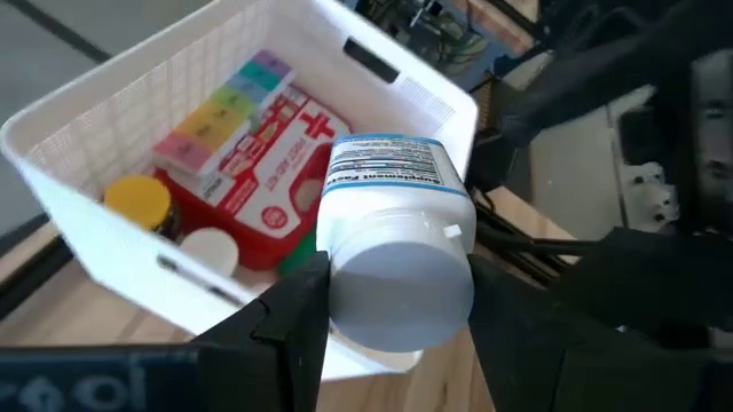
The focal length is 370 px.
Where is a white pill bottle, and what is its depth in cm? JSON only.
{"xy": [384, 172], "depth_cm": 11.6}
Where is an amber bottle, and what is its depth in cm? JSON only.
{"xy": [136, 205], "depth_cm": 30.2}
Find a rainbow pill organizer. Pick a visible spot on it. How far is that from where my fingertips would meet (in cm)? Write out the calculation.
Where the fingertips would meet: pixel (403, 274), depth ≈ 11.0 cm
Rainbow pill organizer: pixel (223, 109), depth ≈ 42.2 cm
Forward = object depth - fingertip depth = 42.2 - 11.0 = 31.2 cm
Right of the fingertips ≈ -17.5 cm
Down from the fingertips ≈ -13.3 cm
Distance = √(forward² + right² + down²) = √(31.2² + (-17.5)² + (-13.3)²) = 38.2 cm
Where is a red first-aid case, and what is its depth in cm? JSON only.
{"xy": [275, 160], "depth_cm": 44.7}
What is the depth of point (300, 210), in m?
0.43
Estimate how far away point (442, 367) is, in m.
0.51
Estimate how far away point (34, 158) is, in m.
0.23
